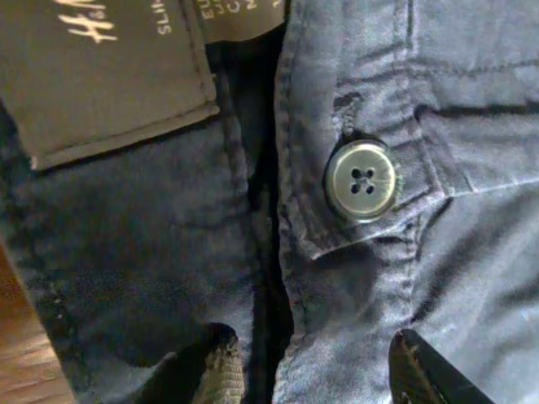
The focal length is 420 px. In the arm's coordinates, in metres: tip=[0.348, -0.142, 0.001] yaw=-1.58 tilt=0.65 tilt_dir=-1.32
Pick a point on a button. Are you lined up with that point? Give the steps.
Button: at (373, 176)
Where the gripper would land if lowered vertically: (289, 332)
Gap right in the picture: about 0.022 m
Gap up in the picture: about 0.037 m
Picture right, in the arm's axes = (cos(yaw), sin(yaw)) = (cos(-1.58), sin(-1.58)) = (-0.009, -1.000)
Picture up, in the arm's axes = (-sin(yaw), cos(yaw)) = (1.000, -0.009)
Move = gap right * picture right + gap up * picture up = 0.022 * (-0.009, -1.000) + 0.037 * (1.000, -0.009) = (0.037, -0.022) m
Target = tip + move = (0.348, -0.142) + (0.037, -0.022) = (0.385, -0.164) m
Distance to move = sqrt(0.037^2 + (-0.022)^2) = 0.043 m
Lined up (within 0.02 m)? 0.043 >= 0.02, so no
